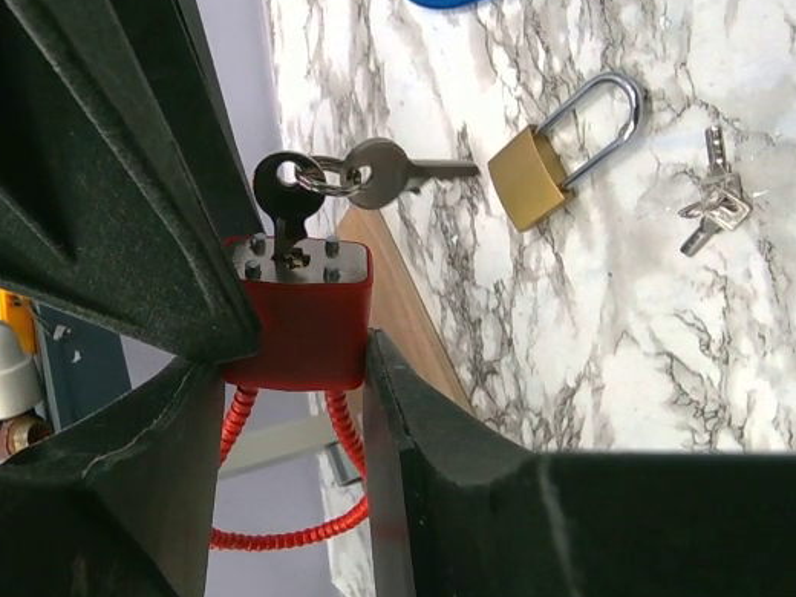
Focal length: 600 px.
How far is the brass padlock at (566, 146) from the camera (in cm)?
38.2
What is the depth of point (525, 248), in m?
0.423
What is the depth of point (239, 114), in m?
0.749
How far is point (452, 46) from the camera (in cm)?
45.9
